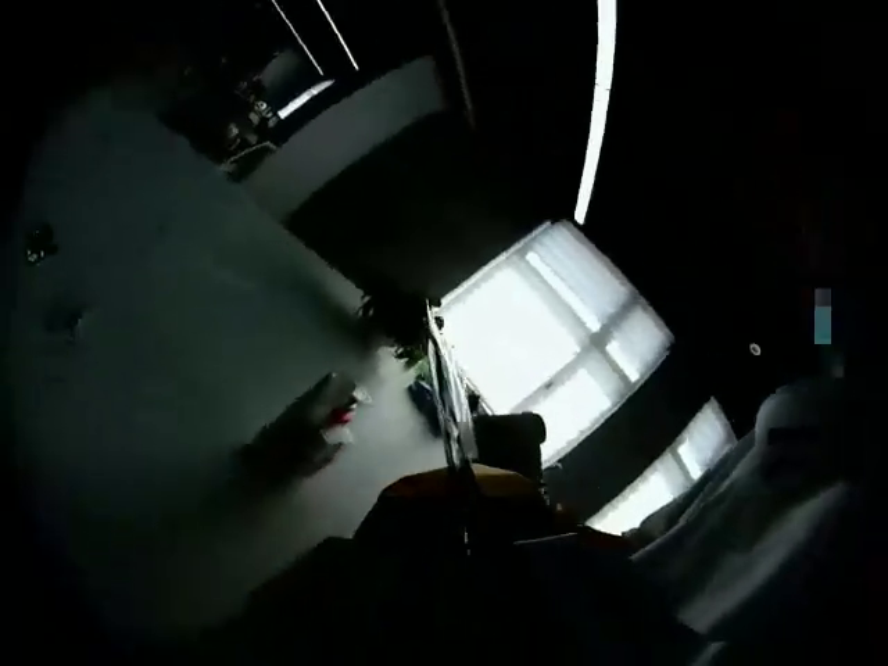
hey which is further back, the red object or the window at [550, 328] window
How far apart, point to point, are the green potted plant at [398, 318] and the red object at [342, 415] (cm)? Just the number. 77.2
